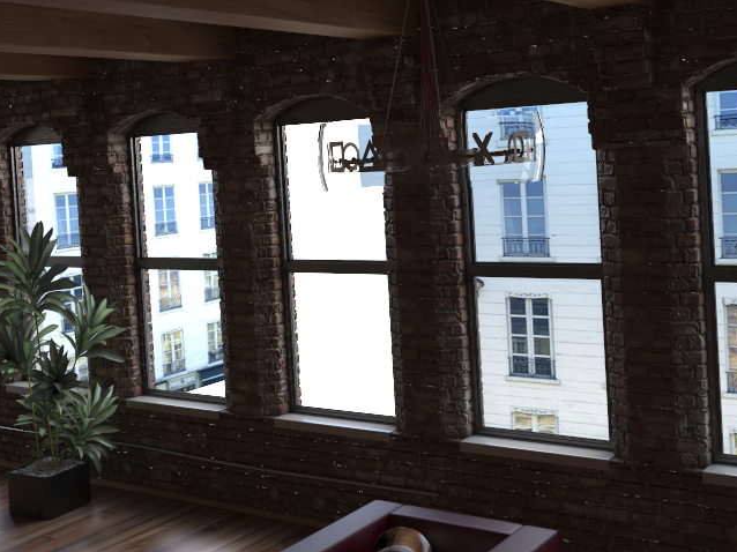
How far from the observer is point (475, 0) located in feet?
18.8

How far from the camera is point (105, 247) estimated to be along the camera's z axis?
7.91 meters

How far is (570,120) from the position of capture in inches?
226

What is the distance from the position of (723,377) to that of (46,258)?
182 inches

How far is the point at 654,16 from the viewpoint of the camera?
5138 millimetres

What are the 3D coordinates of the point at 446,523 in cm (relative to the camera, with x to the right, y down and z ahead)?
(39, 122, 519)

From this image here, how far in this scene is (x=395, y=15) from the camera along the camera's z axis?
5787 millimetres

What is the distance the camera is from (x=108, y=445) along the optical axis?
7.75 metres

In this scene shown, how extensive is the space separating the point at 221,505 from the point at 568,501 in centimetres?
272

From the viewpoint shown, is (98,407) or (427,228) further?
(98,407)

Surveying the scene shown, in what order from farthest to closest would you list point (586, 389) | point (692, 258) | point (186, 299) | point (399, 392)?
point (186, 299), point (399, 392), point (586, 389), point (692, 258)

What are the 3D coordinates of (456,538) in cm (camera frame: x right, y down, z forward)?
(44, 127, 513)

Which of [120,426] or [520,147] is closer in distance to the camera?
[520,147]

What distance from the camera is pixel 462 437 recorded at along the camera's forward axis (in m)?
6.31

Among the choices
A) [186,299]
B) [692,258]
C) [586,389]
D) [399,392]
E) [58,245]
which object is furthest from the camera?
[58,245]

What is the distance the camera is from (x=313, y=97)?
22.0 ft

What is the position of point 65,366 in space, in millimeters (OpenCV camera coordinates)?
(-2153, 633, 7508)

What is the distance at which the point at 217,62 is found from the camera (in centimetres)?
672

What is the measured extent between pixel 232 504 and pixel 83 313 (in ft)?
5.72

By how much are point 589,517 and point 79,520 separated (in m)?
3.65

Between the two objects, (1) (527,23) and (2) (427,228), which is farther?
(2) (427,228)

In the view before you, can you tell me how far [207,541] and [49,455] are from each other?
7.62 feet

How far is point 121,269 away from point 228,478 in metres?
1.78
